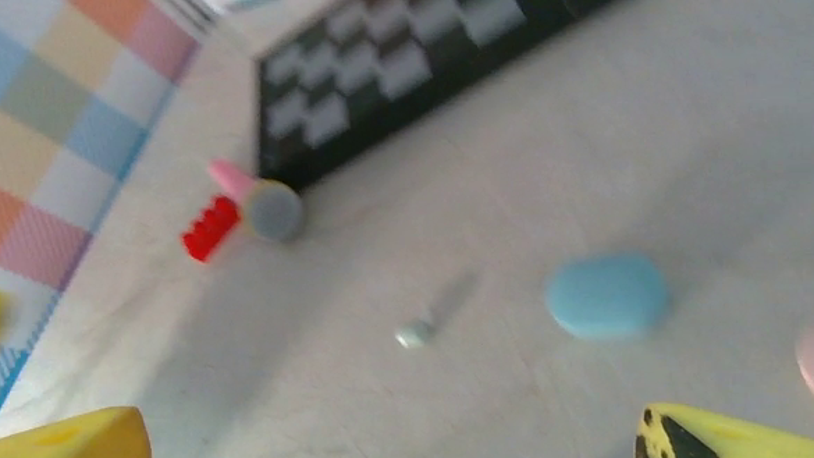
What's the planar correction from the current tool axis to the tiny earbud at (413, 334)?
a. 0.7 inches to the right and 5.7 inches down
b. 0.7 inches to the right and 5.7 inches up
a.
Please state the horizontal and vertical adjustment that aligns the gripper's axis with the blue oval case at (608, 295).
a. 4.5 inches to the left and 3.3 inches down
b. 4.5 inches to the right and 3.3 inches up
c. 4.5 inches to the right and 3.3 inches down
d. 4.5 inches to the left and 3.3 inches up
c.
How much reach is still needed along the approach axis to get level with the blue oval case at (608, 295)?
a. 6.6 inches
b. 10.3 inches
a.
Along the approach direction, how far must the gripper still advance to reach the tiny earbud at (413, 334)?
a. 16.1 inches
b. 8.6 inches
b.
